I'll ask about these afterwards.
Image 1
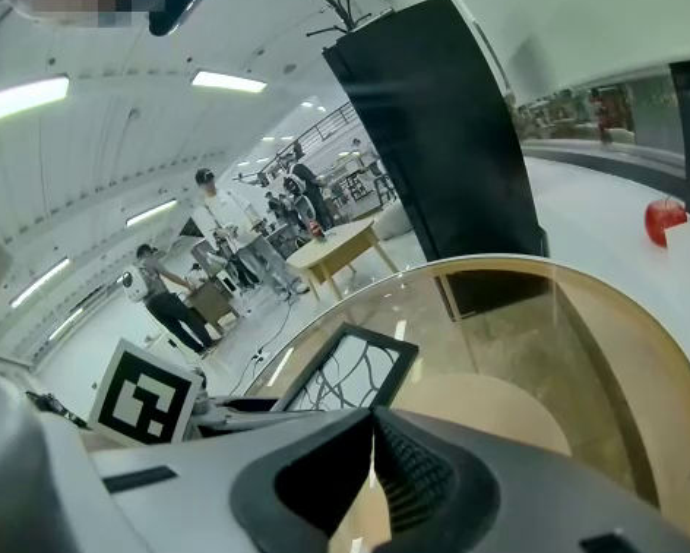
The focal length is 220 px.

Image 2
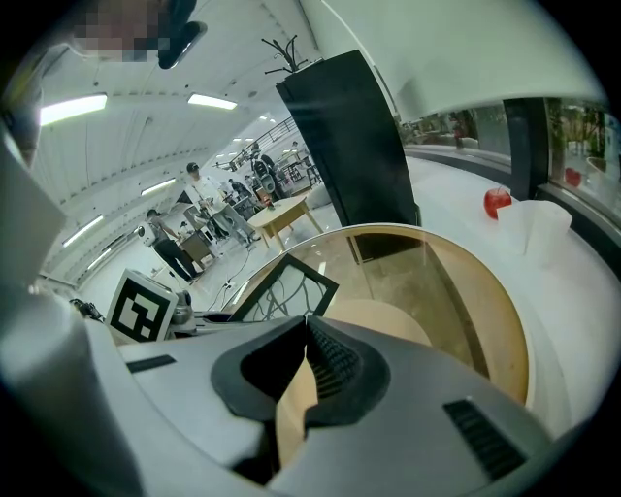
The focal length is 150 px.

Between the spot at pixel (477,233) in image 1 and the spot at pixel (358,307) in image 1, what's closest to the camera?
The spot at pixel (358,307) in image 1
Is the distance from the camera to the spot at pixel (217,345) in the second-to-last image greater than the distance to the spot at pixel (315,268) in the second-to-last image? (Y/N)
Y
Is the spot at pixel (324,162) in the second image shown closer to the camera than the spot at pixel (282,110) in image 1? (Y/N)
Y
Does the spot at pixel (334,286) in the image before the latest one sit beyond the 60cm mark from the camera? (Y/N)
Y
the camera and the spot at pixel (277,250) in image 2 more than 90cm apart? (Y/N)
Y
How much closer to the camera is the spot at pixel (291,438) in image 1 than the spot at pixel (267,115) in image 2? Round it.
313cm
